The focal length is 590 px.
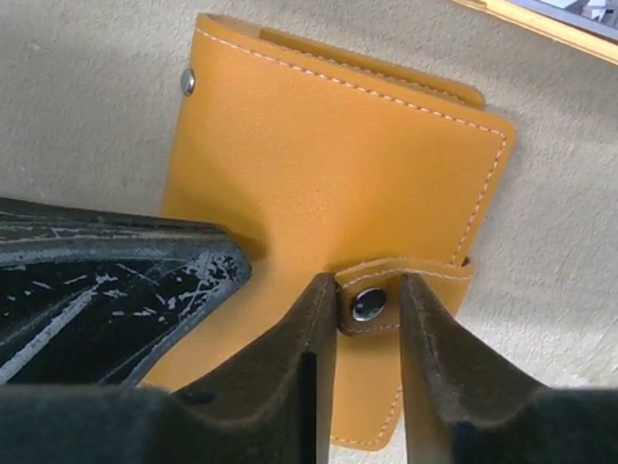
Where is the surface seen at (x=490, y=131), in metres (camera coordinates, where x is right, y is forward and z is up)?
(0.043, 0.135, 0.024)

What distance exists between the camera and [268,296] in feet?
0.51

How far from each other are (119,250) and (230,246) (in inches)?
1.03

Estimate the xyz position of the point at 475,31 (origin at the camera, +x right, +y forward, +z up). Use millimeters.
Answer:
(41, 139, 49)

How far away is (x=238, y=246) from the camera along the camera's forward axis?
0.14 meters

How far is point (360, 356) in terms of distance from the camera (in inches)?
6.12

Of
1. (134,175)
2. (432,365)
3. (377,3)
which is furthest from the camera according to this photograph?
(134,175)

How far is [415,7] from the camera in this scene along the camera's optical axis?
0.457 feet

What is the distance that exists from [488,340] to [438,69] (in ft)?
0.26

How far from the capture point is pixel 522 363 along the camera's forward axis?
17.2cm

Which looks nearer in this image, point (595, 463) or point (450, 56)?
point (595, 463)

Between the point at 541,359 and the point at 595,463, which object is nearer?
the point at 595,463

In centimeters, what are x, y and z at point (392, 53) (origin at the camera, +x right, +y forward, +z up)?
(2.1, 14.4, 4.4)

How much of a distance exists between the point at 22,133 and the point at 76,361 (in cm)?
7.1

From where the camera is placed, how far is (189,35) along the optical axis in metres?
0.15

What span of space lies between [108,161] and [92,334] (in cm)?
5.6

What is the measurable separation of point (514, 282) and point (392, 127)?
0.201 ft

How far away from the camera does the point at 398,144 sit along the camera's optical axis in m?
0.14

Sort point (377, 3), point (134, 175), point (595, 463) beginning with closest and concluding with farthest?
point (595, 463) → point (377, 3) → point (134, 175)

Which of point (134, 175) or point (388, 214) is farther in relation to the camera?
point (134, 175)

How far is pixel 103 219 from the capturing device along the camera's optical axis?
0.13 metres

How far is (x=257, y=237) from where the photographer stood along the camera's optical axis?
5.89 inches
